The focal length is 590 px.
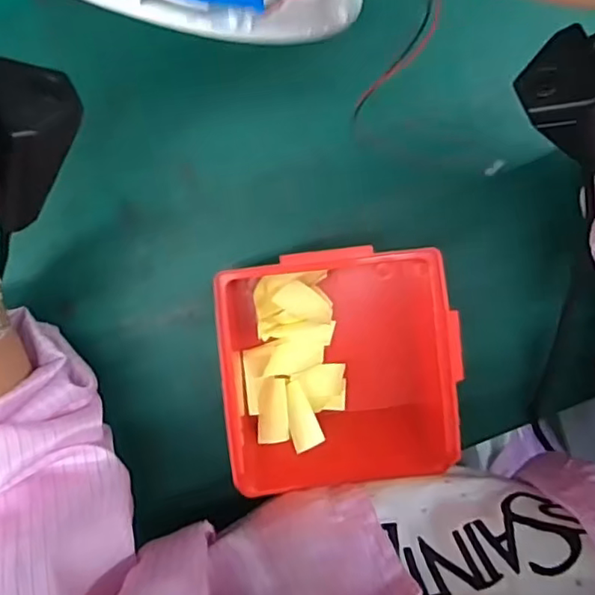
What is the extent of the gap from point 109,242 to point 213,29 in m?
0.213

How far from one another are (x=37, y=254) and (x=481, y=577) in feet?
0.967

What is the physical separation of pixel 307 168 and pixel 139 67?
11.7 centimetres

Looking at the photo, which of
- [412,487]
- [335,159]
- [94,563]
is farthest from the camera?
[335,159]

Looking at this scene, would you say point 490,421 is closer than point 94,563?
No

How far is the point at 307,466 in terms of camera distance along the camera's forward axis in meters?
0.354

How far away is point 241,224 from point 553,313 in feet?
0.661

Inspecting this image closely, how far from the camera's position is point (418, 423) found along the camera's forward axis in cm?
36.2

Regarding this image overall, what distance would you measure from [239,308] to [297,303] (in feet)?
0.132

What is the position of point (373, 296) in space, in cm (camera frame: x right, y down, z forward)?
(4.8, -0.1, 37.6)

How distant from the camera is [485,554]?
0.280 meters

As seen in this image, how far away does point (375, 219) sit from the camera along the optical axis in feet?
1.254

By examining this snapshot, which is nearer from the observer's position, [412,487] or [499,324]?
[412,487]

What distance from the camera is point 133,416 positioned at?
0.376 meters

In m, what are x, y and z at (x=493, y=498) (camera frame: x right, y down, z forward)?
(0.100, 0.103, 0.305)

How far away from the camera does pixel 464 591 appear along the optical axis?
0.270m

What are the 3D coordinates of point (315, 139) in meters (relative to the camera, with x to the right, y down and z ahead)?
(0.011, -0.099, 0.366)

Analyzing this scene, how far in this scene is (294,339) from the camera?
368mm

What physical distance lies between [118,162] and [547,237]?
0.865 feet

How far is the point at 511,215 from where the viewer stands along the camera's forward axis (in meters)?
0.360

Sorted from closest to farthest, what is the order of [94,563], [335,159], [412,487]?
[94,563], [412,487], [335,159]

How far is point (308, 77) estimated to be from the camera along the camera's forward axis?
0.354 meters
